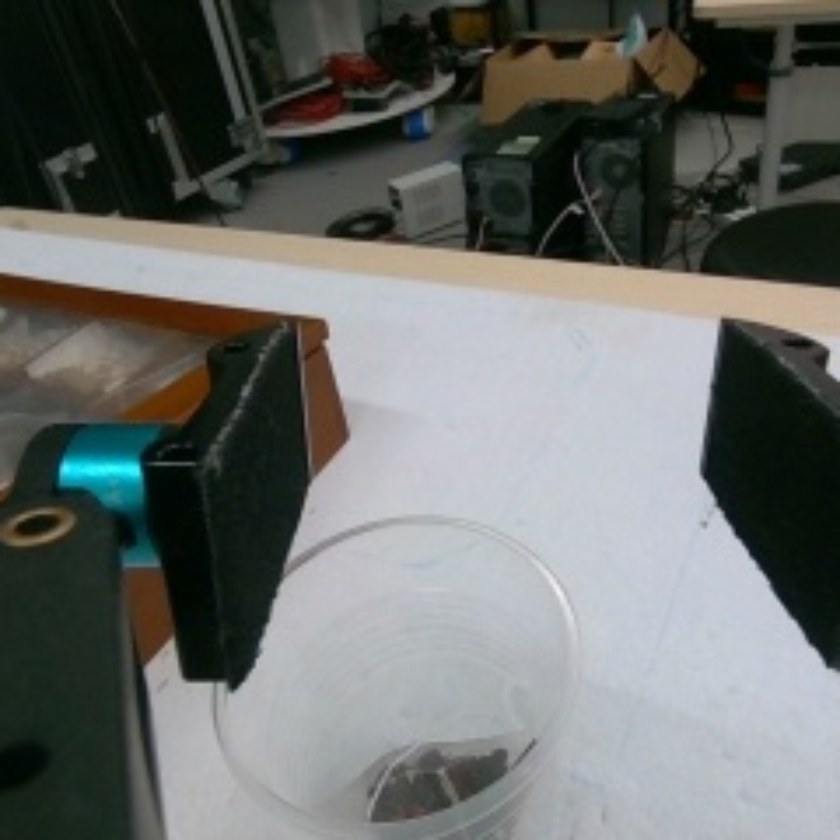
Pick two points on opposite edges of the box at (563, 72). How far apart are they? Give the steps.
Physical size ≈ 66.5 cm
Edge pixels: (483, 85), (690, 54)
Size in pixels = √((690 − 483)² + (85 − 54)²) = 209 px
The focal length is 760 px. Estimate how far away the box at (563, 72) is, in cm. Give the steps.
Depth = focal length × physical size / size in pixels = 760 × 66.5 / 209 = 241.8 cm
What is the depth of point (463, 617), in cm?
17.3
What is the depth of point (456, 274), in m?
0.50
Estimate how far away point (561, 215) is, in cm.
165.9
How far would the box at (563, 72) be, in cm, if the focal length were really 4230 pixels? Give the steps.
Depth = focal length × physical size / size in pixels = 4230 × 66.5 / 209 = 1345.9 cm
